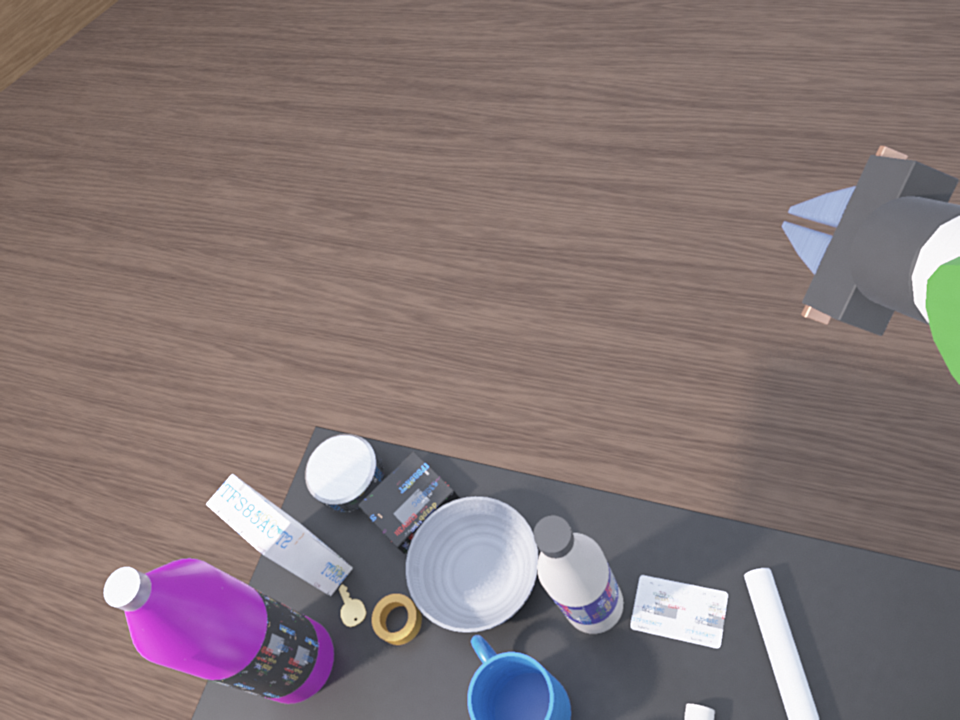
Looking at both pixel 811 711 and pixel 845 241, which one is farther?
pixel 811 711

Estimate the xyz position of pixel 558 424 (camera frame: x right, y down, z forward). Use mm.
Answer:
(179, 147, 2007)

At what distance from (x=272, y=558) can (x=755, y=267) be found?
1.548 m

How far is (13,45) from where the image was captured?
3.130 meters

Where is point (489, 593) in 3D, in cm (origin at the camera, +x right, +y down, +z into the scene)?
(1.0, 24.3, 91.5)

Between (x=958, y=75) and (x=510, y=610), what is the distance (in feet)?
6.514

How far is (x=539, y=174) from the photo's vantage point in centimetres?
237.1

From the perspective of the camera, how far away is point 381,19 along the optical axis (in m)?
2.845

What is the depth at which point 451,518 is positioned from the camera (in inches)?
37.12

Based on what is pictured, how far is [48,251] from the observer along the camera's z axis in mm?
2721

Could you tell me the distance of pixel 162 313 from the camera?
97.55 inches

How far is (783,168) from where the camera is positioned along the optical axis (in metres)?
2.183

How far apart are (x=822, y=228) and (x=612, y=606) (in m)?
1.521

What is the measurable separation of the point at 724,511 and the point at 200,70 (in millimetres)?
2244

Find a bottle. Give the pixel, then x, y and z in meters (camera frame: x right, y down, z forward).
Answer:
(222, 630), at (-0.214, 0.225, 0.731)

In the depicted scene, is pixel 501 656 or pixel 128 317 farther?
pixel 128 317

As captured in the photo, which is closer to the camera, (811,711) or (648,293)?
(811,711)

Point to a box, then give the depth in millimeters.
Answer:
(278,535), 832 millimeters

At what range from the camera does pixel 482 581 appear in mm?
923
